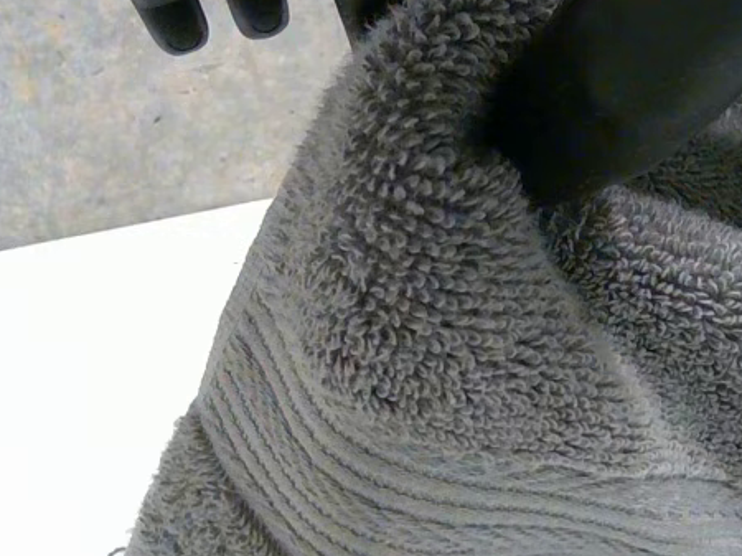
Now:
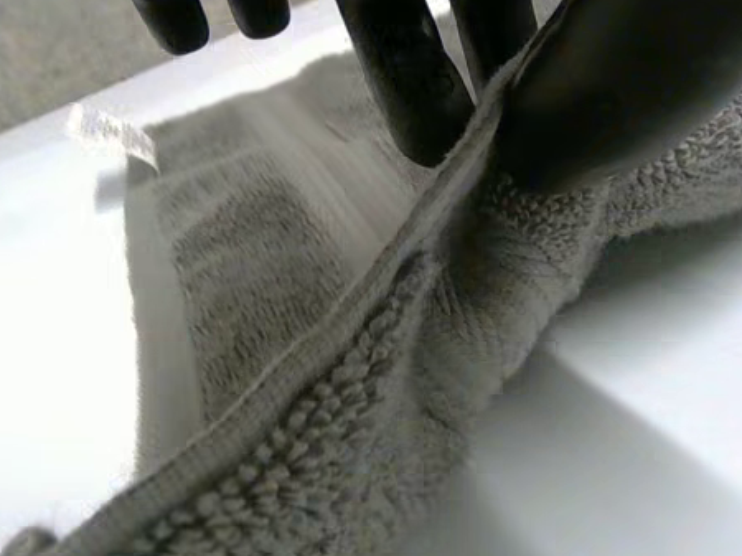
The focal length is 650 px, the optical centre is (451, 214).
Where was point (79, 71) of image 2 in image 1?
[122, 204]
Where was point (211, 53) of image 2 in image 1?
[246, 214]
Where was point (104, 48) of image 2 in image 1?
[151, 189]
